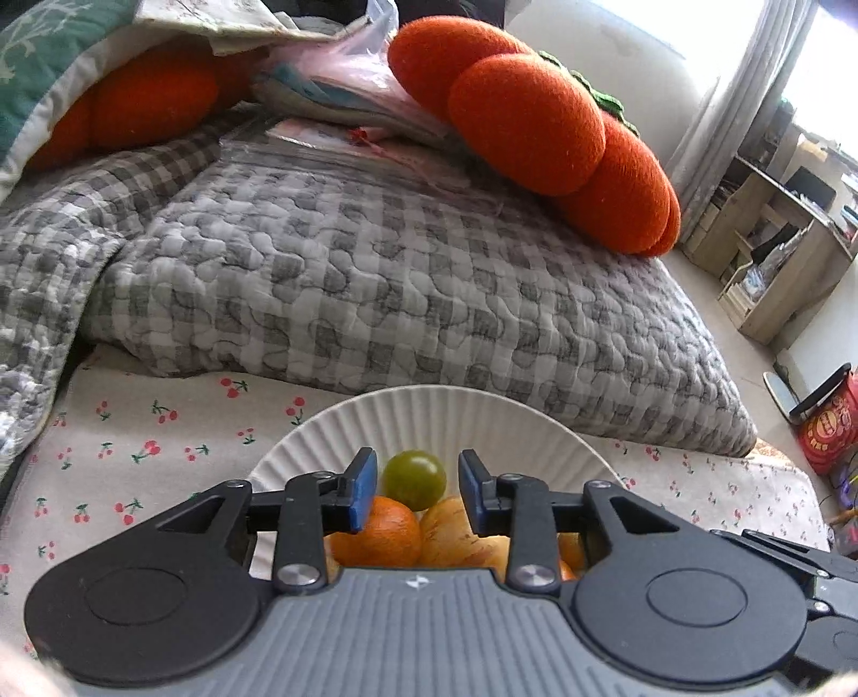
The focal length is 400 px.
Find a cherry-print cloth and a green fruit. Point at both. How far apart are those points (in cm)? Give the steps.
Cherry-print cloth: pixel (129, 441), depth ≈ 17.8 cm
Green fruit: pixel (415, 475), depth ≈ 16.8 cm
Offset across the image ≈ 15.9 cm
Depth offset = 17.8 − 16.8 = 1.0 cm
Straight-line distance = √(offset across the image² + depth offset²) = √(15.9² + 1.0²) = 15.9 cm
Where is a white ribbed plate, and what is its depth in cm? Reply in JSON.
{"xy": [439, 420], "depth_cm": 20.1}
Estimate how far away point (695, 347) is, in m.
0.28
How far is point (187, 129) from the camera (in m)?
0.31
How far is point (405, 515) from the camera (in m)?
0.15
